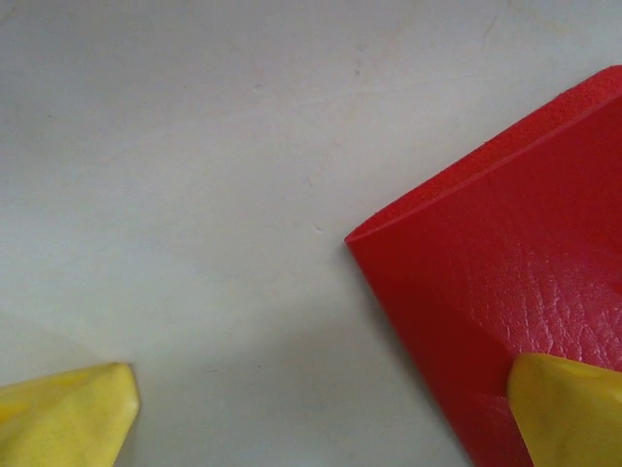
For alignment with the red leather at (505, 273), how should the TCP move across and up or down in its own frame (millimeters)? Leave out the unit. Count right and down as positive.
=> 44, -24
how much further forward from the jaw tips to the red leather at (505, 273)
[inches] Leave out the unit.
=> 0.3
